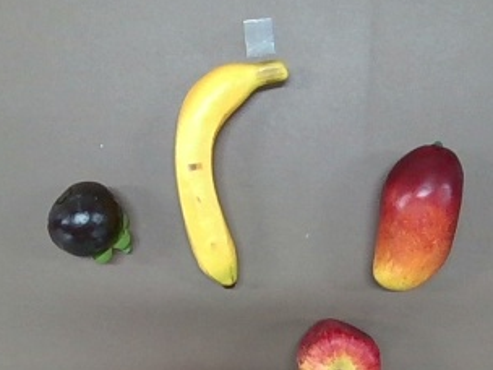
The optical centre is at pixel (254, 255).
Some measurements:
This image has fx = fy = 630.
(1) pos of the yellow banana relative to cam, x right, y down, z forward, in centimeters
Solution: [-4.1, -6.4, 50.2]
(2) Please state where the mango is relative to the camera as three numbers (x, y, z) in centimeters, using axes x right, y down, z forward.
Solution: [12.5, -3.0, 48.3]
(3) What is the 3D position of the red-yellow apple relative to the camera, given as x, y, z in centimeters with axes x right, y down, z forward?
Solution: [6.8, 8.6, 49.7]
